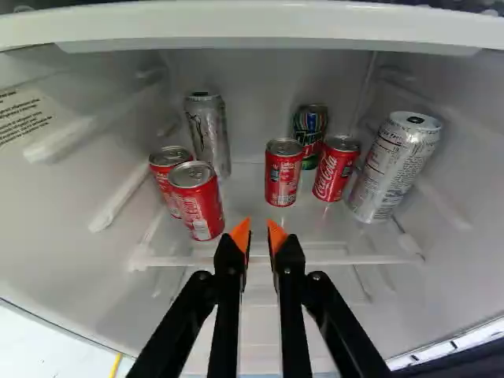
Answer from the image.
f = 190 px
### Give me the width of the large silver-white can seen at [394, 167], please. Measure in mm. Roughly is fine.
65

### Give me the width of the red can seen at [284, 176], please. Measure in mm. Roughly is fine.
54

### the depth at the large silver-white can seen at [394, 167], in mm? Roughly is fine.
229

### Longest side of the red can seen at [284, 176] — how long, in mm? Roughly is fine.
112

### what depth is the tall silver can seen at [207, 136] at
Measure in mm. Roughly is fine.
314

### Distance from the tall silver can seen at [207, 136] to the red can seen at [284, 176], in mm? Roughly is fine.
147

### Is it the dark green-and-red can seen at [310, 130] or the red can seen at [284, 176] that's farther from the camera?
dark green-and-red can

